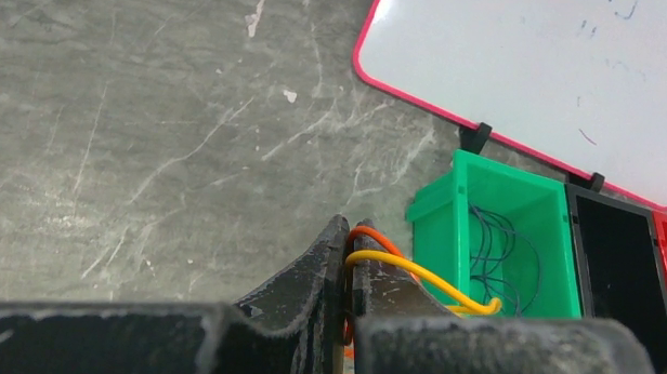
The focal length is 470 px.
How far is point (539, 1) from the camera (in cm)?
45.1
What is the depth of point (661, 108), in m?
0.502
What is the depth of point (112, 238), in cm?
31.0
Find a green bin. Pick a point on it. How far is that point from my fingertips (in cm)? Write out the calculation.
Where the fingertips would meet: at (354, 225), depth ~ 14.9 cm
Green bin: at (484, 186), depth ~ 40.7 cm
Ahead = object depth - fingertip depth = 40.7 - 14.9 = 25.8 cm
Right of the fingertips ~ 10.3 cm
Down from the fingertips ~ -0.4 cm
Total distance = sqrt(ahead**2 + right**2 + down**2) = sqrt(25.8**2 + 10.3**2 + (-0.4)**2) = 27.8 cm
